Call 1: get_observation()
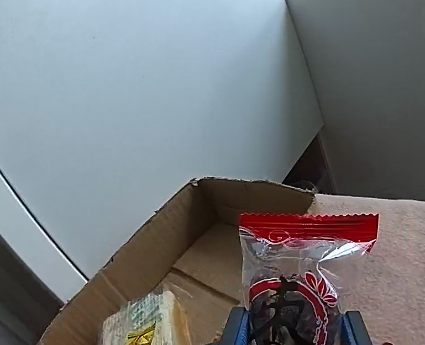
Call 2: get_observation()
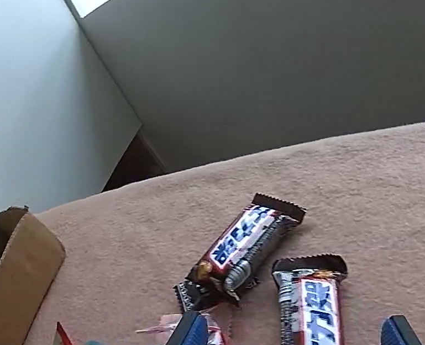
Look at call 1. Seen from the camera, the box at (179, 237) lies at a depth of 35.9 cm.
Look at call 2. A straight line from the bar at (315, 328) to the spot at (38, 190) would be 55.0 cm long.
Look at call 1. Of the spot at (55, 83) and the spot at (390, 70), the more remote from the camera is the spot at (390, 70).
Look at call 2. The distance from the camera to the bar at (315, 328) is 12.9 cm.
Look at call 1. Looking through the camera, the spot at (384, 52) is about 58.0 cm away.
